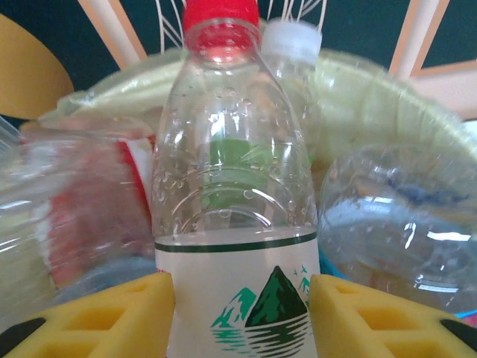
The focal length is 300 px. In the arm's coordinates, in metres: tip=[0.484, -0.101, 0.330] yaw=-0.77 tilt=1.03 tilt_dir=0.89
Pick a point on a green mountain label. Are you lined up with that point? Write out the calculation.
Green mountain label: at (274, 307)
Where the gripper would land, going straight down: (241, 288)
Gap right in the picture ≈ 0.010 m
Gap up in the picture ≈ -0.007 m
Picture right, in the arm's axes = (cos(yaw), sin(yaw)) = (cos(-0.77), sin(-0.77)) = (0.718, -0.696)
Picture up, in the arm's axes = (-sin(yaw), cos(yaw)) = (0.696, 0.718)
Move = gap right × picture right + gap up × picture up = 0.010 × (0.718, -0.696) + (-0.007) × (0.696, 0.718) = (0.002, -0.012) m
Goal = tip + move = (0.484, -0.101) + (0.002, -0.012) = (0.486, -0.113) m
Length of the move = √(0.002² + (-0.012)²) = 0.012 m
Lined up (within 0.02 m)? 0.012 < 0.02, so yes
